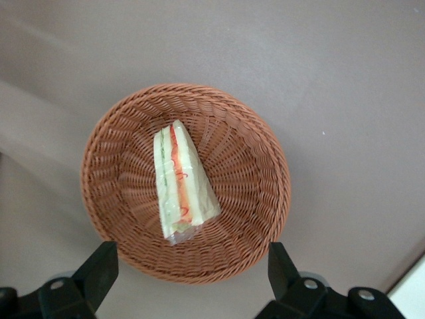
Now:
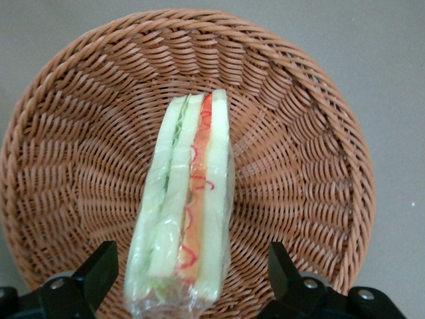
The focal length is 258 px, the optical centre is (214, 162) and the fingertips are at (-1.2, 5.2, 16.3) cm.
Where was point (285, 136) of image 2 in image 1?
[226, 127]
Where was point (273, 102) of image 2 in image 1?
[209, 112]
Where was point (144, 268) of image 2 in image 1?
[168, 222]
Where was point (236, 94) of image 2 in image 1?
[188, 115]
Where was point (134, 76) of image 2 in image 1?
[129, 130]
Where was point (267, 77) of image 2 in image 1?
[197, 103]
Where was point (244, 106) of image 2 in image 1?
[195, 120]
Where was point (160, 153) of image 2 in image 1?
[158, 168]
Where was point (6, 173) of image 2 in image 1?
[85, 191]
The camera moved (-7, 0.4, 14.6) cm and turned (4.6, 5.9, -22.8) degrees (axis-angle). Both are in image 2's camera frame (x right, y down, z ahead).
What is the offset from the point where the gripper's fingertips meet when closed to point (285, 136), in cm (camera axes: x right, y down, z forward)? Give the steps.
In image 1: (226, 127)
Lens distortion: small
With the camera's turn undone = (226, 127) rotated by (-4.6, -5.9, 22.8) degrees = (209, 150)
Parallax in x = 209 - 285 = -76 px
Pixels from centre = 209 - 214 = -5 px
Depth = (focal length · move right - pixels from centre · move ahead) / parallax = (258 · (-7) - (-5) · 14.6) / (-76) = (-1806 - (-73)) / (-76) = -1733 / (-76) = 22.8 cm
Right of the camera = (x - centre x) · depth / focal length = (285 - 214) · 22.8 / 258 = 6.3 cm
Down from the camera = (y - centre y) · depth / focal length = (136 - 162) · 22.8 / 258 = -2.3 cm
From the fingertips = (right, down, depth) - fingertips = (6.3, -2.3, 22.8) - (-1.2, 5.2, 16.3) = (7.5, -7.5, 6.5) cm
Between the fingers? no
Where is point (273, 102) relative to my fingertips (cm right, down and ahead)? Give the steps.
In image 1: (209, 112)
Lens distortion: small
With the camera's turn undone = (209, 112) rotated by (-4.6, -5.9, 22.8) degrees = (199, 129)
Parallax in x = 199 - 273 = -74 px
Pixels from centre = 199 - 214 = -15 px
Depth = (focal length · move right - pixels from centre · move ahead) / parallax = (258 · (-7) - (-15) · 14.6) / (-74) = (-1806 - (-219)) / (-74) = -1587 / (-74) = 21.4 cm
Right of the camera = (x - centre x) · depth / focal length = (273 - 214) · 21.4 / 258 = 4.9 cm
Down from the camera = (y - centre y) · depth / focal length = (102 - 162) · 21.4 / 258 = -5.0 cm
From the fingertips = (right, down, depth) - fingertips = (4.9, -5.0, 21.4) - (-1.2, 5.2, 16.3) = (6.1, -10.2, 5.1) cm
Between the fingers? no
